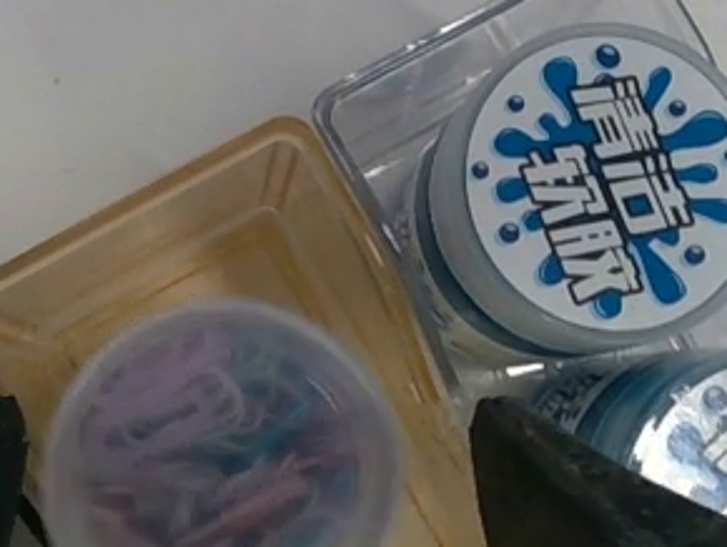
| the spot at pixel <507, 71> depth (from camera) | 19.1 centimeters. |
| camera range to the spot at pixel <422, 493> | 24.8 centimeters. |
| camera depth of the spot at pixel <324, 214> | 19.8 centimeters. |
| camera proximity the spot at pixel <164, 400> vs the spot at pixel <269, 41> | The spot at pixel <164, 400>. |
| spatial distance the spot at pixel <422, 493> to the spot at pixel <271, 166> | 9.6 centimeters. |
